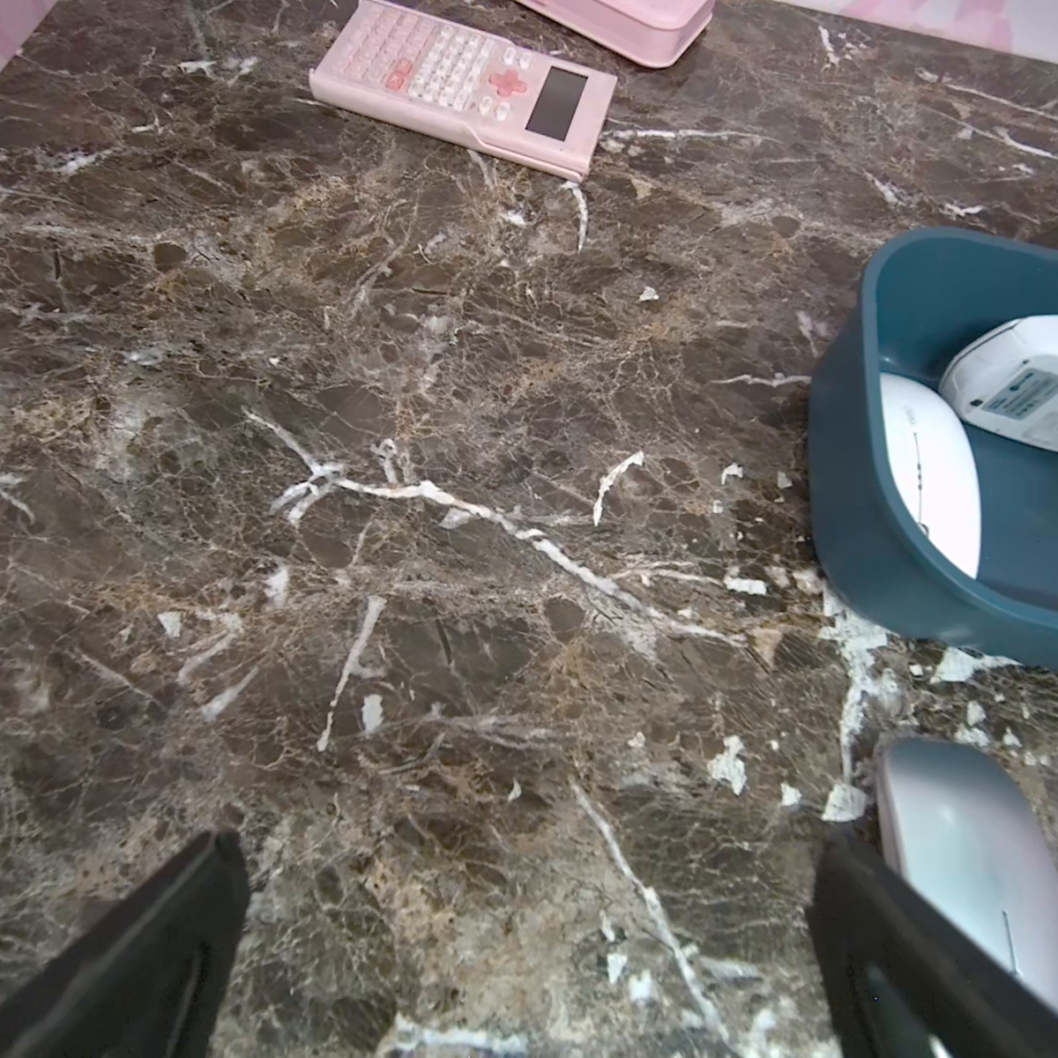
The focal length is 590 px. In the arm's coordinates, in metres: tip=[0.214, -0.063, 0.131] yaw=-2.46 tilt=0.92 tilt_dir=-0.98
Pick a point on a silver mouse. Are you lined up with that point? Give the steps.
Silver mouse: at (979, 881)
Going straight down, the gripper lands at: (482, 845)
Gap right in the picture ≈ 0.163 m
Gap up in the picture ≈ -0.011 m
Picture right, in the arm's axes = (cos(yaw), sin(yaw)) = (cos(-2.46), sin(-2.46)) = (-0.777, -0.630)
Picture up, in the arm's axes = (-sin(yaw), cos(yaw)) = (0.630, -0.777)
Move = gap right × picture right + gap up × picture up = 0.163 × (-0.777, -0.630) + (-0.011) × (0.630, -0.777) = (-0.134, -0.094) m
Target = tip + move = (0.214, -0.063) + (-0.134, -0.094) = (0.080, -0.157) m
Length of the move = √((-0.134)² + (-0.094)²) = 0.164 m
Lined up (within 0.02 m)? 0.164 ≥ 0.02, so no
